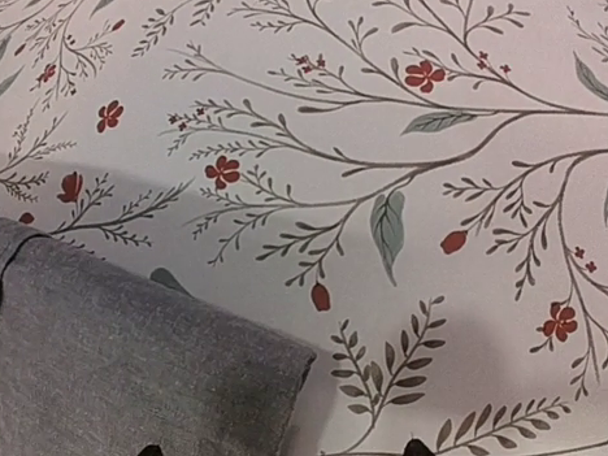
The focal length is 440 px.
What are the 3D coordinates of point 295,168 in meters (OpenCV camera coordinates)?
(-0.003, -0.023, 0.168)

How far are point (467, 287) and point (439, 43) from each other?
101 mm

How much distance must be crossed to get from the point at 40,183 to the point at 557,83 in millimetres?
243

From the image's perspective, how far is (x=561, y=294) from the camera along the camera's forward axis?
135 mm

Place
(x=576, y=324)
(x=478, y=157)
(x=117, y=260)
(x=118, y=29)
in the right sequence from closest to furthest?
(x=576, y=324)
(x=478, y=157)
(x=117, y=260)
(x=118, y=29)

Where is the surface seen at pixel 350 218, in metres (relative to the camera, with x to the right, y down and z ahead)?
(0.016, -0.003, 0.158)

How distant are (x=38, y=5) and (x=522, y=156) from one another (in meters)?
0.313

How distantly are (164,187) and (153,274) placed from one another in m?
0.037

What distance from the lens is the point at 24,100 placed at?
0.719 feet

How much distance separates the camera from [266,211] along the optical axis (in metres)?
0.166

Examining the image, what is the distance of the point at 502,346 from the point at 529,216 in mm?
46

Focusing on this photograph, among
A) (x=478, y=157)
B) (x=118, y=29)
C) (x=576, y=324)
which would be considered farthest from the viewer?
(x=118, y=29)

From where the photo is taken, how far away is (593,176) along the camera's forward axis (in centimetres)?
14.2

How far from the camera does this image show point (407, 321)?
144 millimetres

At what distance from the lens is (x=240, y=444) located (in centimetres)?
12.2

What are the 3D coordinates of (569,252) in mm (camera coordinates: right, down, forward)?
(94, 8, 138)

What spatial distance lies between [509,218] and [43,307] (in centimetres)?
16.6

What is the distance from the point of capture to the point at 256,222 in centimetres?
16.5

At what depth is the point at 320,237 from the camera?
0.520ft

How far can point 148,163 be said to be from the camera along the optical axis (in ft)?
0.604

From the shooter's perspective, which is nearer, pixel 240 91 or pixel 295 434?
pixel 295 434

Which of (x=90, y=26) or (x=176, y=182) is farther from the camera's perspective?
(x=90, y=26)

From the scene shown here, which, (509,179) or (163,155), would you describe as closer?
(509,179)
